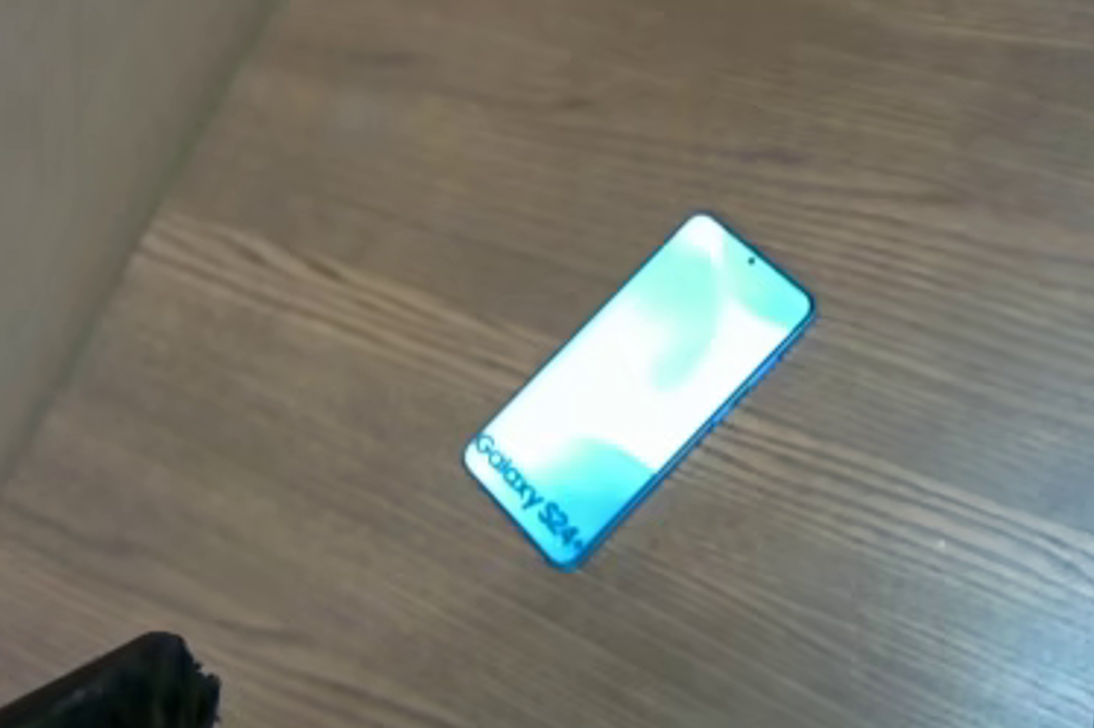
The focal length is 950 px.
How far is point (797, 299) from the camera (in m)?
0.410
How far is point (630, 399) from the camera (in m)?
0.413
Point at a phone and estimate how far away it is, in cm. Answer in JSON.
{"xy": [589, 437], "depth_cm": 41.3}
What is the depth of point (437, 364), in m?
0.451
